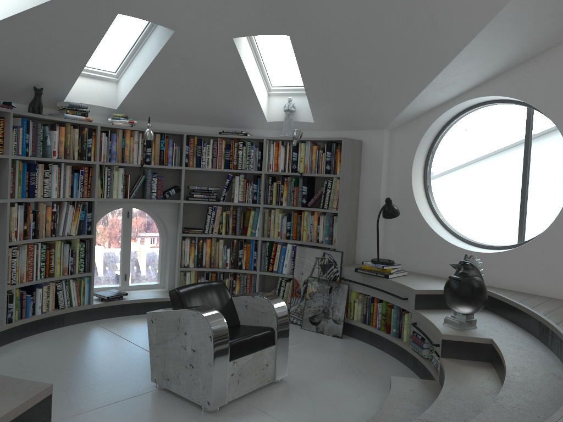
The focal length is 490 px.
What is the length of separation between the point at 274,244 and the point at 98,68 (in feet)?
8.75

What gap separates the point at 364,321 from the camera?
193 inches

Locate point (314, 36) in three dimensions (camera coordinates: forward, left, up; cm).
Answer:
(440, -30, 144)

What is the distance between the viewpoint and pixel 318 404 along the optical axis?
136 inches

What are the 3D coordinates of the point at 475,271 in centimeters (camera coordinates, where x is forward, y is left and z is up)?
(371, -148, -57)

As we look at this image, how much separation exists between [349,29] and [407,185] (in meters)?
1.79

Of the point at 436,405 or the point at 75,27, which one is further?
the point at 75,27

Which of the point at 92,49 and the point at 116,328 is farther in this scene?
the point at 116,328

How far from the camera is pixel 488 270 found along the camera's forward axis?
4536 millimetres

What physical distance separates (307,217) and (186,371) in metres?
2.49

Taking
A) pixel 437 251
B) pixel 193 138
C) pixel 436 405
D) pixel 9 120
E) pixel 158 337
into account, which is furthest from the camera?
pixel 193 138

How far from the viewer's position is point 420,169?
5221 millimetres

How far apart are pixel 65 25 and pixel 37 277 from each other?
232cm

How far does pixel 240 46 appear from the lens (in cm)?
489

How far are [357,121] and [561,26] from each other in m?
2.05

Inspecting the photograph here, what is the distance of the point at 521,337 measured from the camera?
357 centimetres

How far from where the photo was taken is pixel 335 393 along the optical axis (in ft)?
12.0

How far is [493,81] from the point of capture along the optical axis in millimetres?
4521

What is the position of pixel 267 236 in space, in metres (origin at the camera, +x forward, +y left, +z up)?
(5.63, 0.16, -0.46)

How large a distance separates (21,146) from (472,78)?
13.4 ft

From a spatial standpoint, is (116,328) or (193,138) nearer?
(116,328)

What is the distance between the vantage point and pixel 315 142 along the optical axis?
217 inches

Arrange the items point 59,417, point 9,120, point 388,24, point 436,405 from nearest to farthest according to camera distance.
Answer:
point 436,405, point 59,417, point 388,24, point 9,120
